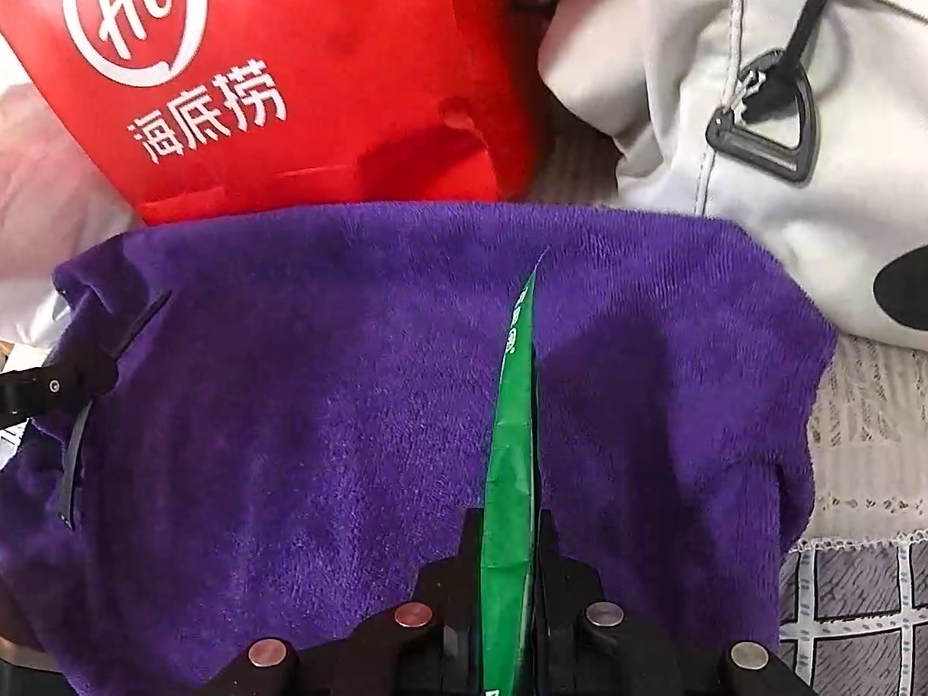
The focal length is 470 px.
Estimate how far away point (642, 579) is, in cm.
11.6
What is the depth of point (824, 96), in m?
0.08
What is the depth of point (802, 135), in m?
0.10
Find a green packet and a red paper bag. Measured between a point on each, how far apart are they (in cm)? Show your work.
Green packet: at (508, 522), depth: about 9.6 cm
Red paper bag: at (234, 48), depth: about 10.1 cm
Gap in the image plane: about 16.8 cm
Depth gap = 10.1 - 9.6 = 0.5 cm
Distance = sqrt(gap in the image plane^2 + depth gap^2) = sqrt(16.8^2 + 0.5^2) = 16.8 cm
